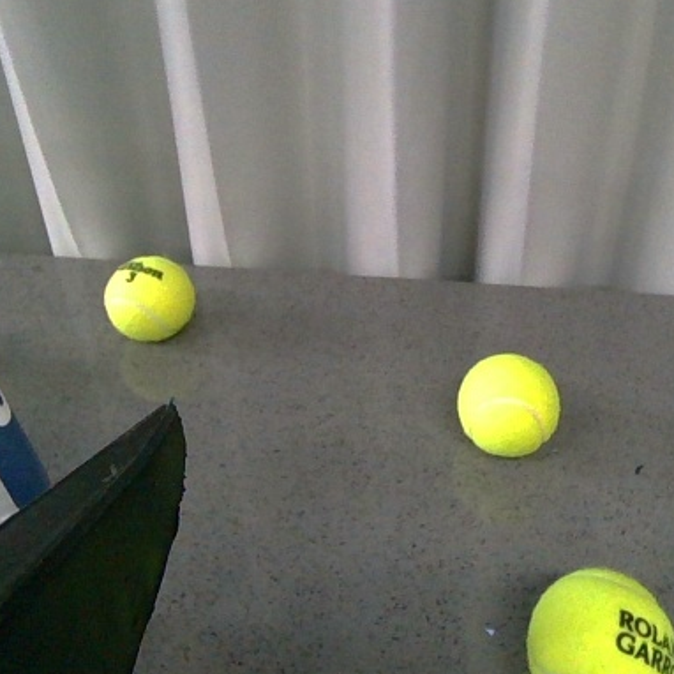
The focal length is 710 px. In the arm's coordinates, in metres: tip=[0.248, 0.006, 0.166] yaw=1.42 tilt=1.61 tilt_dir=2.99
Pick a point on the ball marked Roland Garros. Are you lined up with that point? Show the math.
Ball marked Roland Garros: pixel (606, 634)
Spot straight below the gripper: below the picture
Gap right in the picture ≈ 0.071 m
Gap up in the picture ≈ 0.111 m
Picture right, in the arm's axes = (cos(yaw), sin(yaw)) = (cos(1.42), sin(1.42)) = (0.150, 0.989)
Picture up, in the arm's axes = (-sin(yaw), cos(yaw)) = (-0.989, 0.150)
Move = gap right * picture right + gap up * picture up = 0.071 * (0.150, 0.989) + 0.111 * (-0.989, 0.150) = (-0.099, 0.087) m
New position = tip + move = (0.248, 0.006) + (-0.099, 0.087) = (0.149, 0.093) m
Distance to move = sqrt((-0.099)^2 + 0.087^2) = 0.132 m
Lined up (within 0.02 m)? 0.132 >= 0.02, so no
